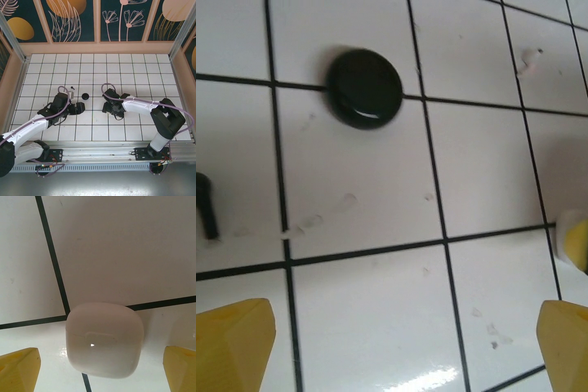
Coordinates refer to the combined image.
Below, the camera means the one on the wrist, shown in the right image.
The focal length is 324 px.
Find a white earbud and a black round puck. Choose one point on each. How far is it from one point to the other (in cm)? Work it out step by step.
White earbud: pixel (529, 59), depth ≈ 28.8 cm
Black round puck: pixel (364, 87), depth ≈ 18.5 cm
Difference across the image ≈ 15.0 cm
Depth difference = 28.8 - 18.5 = 10.3 cm
Total distance = √(difference across the image² + depth difference²) = √(15.0² + 10.3²) = 18.2 cm
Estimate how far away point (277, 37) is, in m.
0.187
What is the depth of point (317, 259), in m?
0.175
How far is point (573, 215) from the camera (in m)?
0.274
